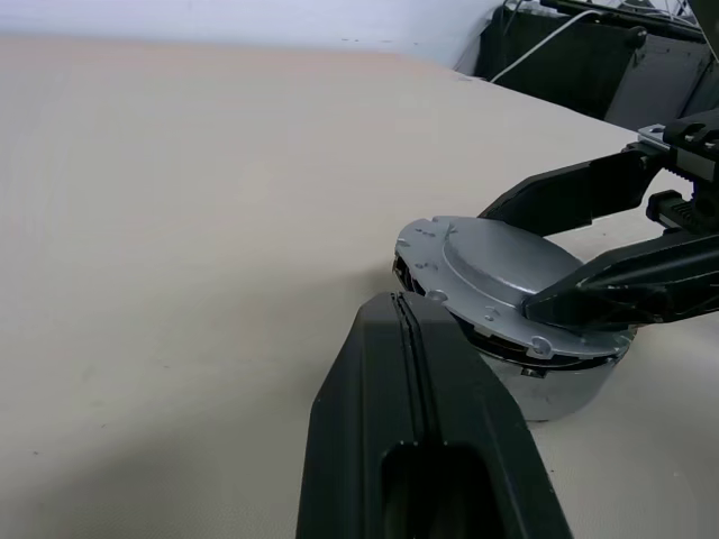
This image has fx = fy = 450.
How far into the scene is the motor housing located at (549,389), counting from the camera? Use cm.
14.4 centimetres
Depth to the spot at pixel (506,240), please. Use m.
0.177 metres
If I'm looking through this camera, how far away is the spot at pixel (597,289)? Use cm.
12.8 centimetres
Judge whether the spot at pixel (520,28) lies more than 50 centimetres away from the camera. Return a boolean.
True
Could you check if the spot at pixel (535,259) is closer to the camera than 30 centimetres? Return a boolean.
True
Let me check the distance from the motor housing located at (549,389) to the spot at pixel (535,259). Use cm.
4.9 centimetres
